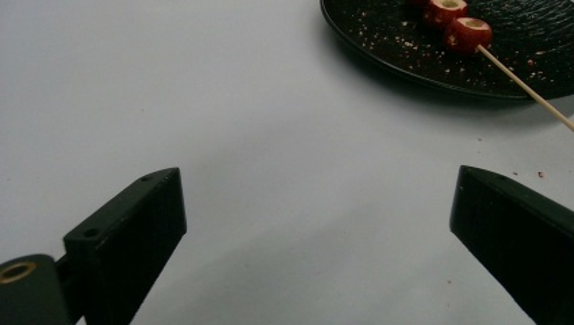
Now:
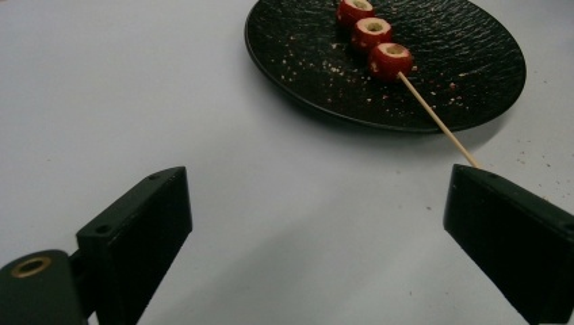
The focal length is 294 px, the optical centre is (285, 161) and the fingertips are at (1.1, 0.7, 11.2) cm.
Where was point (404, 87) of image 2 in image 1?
[482, 60]
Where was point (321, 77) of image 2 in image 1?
[397, 49]
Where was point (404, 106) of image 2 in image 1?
[483, 77]
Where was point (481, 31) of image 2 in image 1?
[555, 14]
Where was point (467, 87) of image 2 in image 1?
[547, 64]
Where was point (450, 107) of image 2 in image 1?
[532, 80]
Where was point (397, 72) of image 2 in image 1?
[476, 45]
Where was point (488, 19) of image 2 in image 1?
[563, 2]
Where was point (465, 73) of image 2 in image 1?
[542, 52]
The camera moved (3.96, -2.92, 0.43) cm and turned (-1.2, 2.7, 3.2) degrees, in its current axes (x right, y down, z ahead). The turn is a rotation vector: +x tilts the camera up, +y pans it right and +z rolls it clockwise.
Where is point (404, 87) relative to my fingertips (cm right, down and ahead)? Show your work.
Match in image 1: (482, 60)
Lens distortion: small
Corrected for the turn = (482, 60) rotated by (1.2, -2.7, -3.2) degrees = (458, 46)
Disparity in x = 458 - 404 = 54 px
Pixels from centre = 458 - 285 = 173 px
Depth = (focal length * move right - pixels from centre * move ahead) / disparity = (294 * 3.96 - 173 * 0.43) / 54 = (1164.24 - 74.39) / 54 = 1089.85 / 54 = 20.2 cm
Right of the camera = (x - centre x) * depth / focal length = (404 - 285) * 20.2 / 294 = 8.2 cm
Down from the camera = (y - centre y) * depth / focal length = (87 - 161) * 20.2 / 294 = -5.1 cm
Offset = (right, down, depth) - fingertips = (8.2, -5.1, 20.2) - (1.1, 0.7, 11.2) = (7.1, -5.8, 9.0) cm
Between the fingers? no
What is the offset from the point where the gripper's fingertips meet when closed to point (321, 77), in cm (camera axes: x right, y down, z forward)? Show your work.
Match in image 1: (397, 49)
Lens distortion: small
Corrected for the turn = (397, 49) rotated by (1.2, -2.7, -3.2) degrees = (376, 38)
Disparity in x = 376 - 321 = 55 px
Pixels from centre = 376 - 285 = 91 px
Depth = (focal length * move right - pixels from centre * move ahead) / disparity = (294 * 3.96 - 91 * 0.43) / 55 = (1164.24 - 39.13) / 55 = 1125.11 / 55 = 20.5 cm
Right of the camera = (x - centre x) * depth / focal length = (321 - 285) * 20.5 / 294 = 2.5 cm
Down from the camera = (y - centre y) * depth / focal length = (77 - 161) * 20.5 / 294 = -5.9 cm
Offset = (right, down, depth) - fingertips = (2.5, -5.9, 20.5) - (1.1, 0.7, 11.2) = (1.4, -6.6, 9.3) cm
Between the fingers? no
